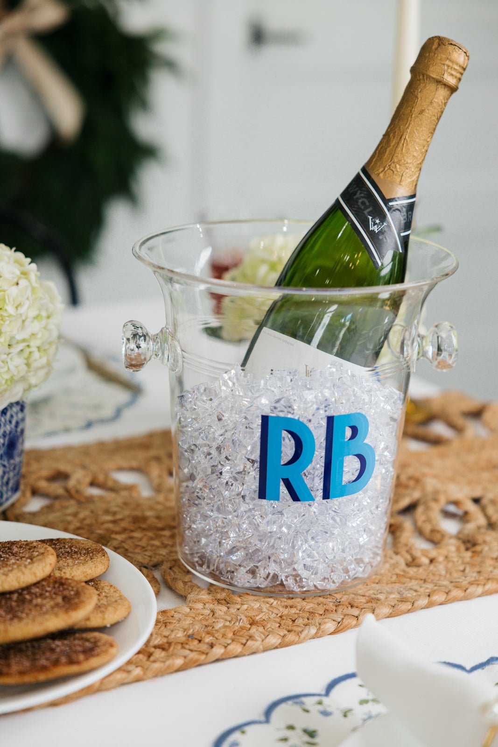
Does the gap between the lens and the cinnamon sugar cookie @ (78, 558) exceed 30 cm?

yes

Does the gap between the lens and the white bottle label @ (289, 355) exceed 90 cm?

no

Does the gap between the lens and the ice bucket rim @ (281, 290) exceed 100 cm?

no

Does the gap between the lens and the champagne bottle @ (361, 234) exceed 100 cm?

no

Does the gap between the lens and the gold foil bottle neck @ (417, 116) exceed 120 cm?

no

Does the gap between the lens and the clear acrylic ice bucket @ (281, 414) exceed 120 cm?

no

